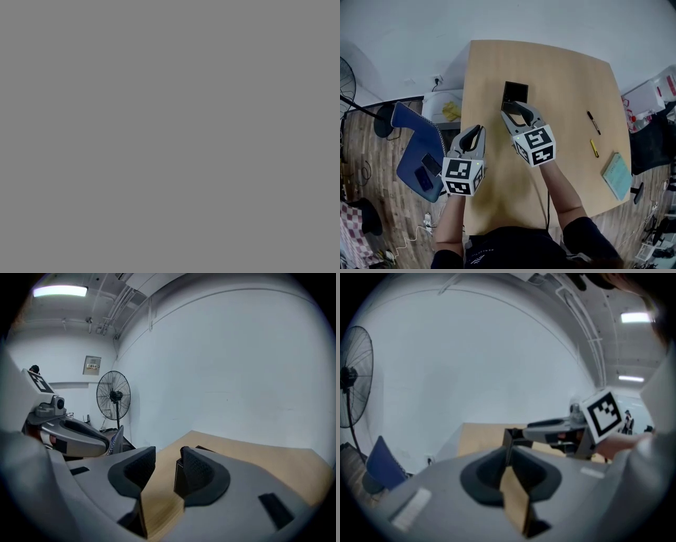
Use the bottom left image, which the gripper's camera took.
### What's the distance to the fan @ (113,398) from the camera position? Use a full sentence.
The range from the camera to the fan @ (113,398) is 105.8cm.

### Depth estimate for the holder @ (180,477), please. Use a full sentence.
The estimated depth of the holder @ (180,477) from the camera is 14.5cm.

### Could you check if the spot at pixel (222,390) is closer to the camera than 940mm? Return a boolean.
True

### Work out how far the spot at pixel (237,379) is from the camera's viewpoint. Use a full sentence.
The estimated depth of the spot at pixel (237,379) from the camera is 37.7cm.

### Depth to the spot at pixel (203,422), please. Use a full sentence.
From the lens, the spot at pixel (203,422) is about 54.2cm away.

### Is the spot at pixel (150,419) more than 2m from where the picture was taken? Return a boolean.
False

